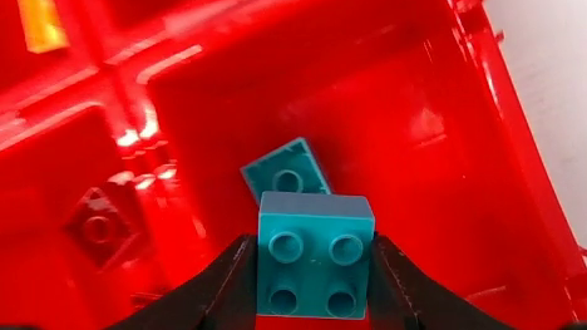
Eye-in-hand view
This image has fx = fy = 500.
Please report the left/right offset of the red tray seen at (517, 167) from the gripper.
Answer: 65 mm right
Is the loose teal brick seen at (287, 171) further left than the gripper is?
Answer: yep
